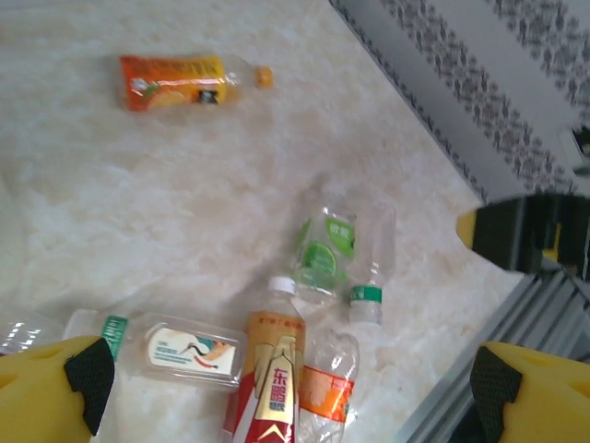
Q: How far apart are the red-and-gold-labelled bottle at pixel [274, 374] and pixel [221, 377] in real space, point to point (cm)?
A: 5 cm
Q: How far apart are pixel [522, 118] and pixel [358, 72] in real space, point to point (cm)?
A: 29 cm
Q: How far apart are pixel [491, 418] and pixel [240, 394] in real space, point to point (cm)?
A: 30 cm
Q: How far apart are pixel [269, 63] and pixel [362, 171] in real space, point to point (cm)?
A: 23 cm
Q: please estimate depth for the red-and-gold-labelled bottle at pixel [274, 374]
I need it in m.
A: 0.34 m
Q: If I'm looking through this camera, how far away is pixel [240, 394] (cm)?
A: 34 cm
